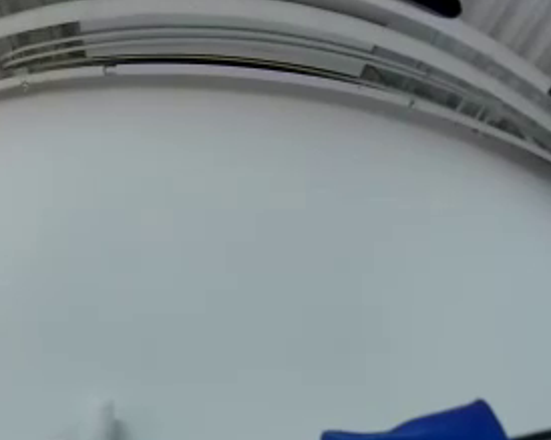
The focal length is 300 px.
Which has the larger distance to the camera, pixel (284, 73) or pixel (119, 326)? Answer: I'd go with pixel (284, 73).
Depth estimate for pixel (103, 344), please. Answer: The camera is 0.600 meters from pixel (103, 344).
Say how far pixel (145, 324) is from pixel (73, 205). Answer: That's roughly 0.478 meters.
What distance is there between pixel (427, 284) and pixel (242, 171)? Answer: ~0.708 meters
How far does pixel (73, 205) lie from the point of view of this shot? Answer: 0.843 meters or so.
Find the distance between pixel (284, 73) and pixel (103, 344). Answer: I get 1.389 meters.
How much distance separates the camera from pixel (427, 284)? Answer: It's 0.964 meters away.
How far away does pixel (145, 324) sit from the point where this was shot? Answer: 0.659 meters, roughly.
